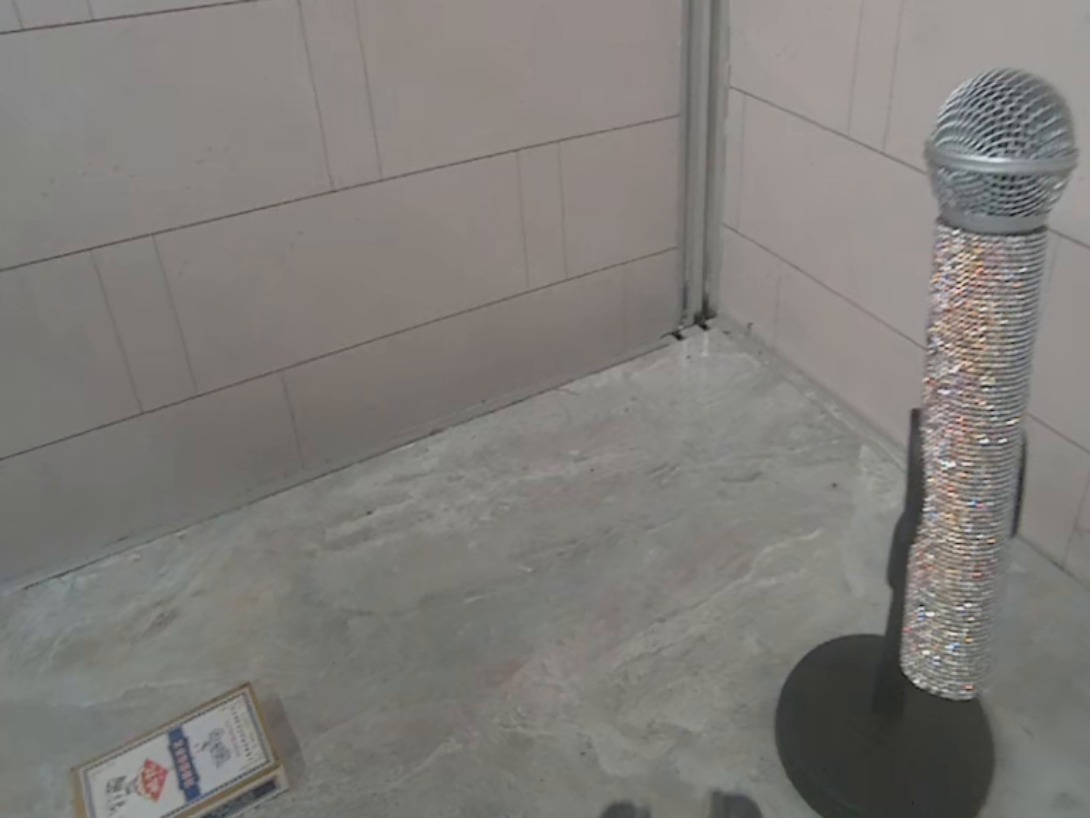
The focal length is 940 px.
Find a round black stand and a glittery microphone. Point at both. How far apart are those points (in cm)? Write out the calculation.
Round black stand: at (885, 754), depth ≈ 48.7 cm
Glittery microphone: at (1007, 133), depth ≈ 30.9 cm
Gap across the image ≈ 26.9 cm
Depth gap = 48.7 − 30.9 = 17.8 cm
Total distance = √(gap across the image² + depth gap²) = √(26.9² + 17.8²) = 32.3 cm
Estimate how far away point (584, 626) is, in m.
0.578
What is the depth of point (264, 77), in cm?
63.6
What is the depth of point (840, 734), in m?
0.498
